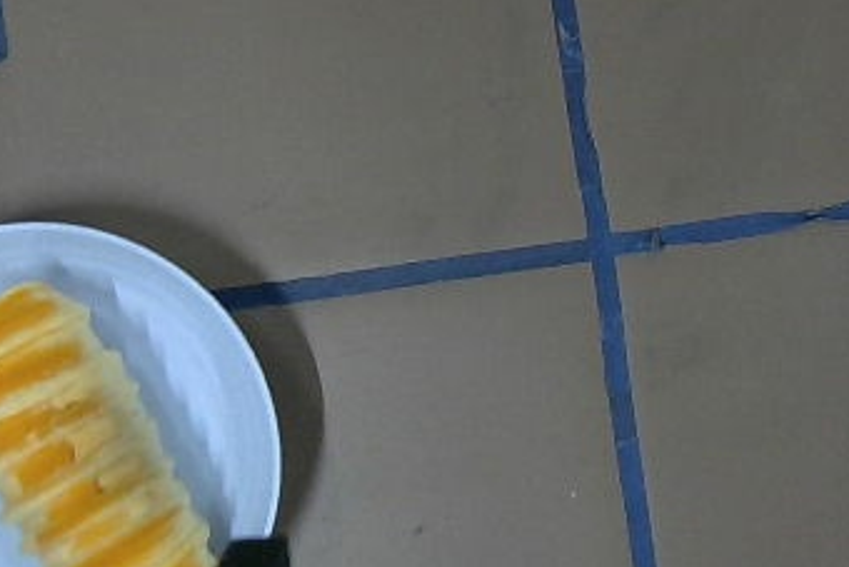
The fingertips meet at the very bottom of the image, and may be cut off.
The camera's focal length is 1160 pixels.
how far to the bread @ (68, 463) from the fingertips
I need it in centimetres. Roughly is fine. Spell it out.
Thirty-six centimetres.
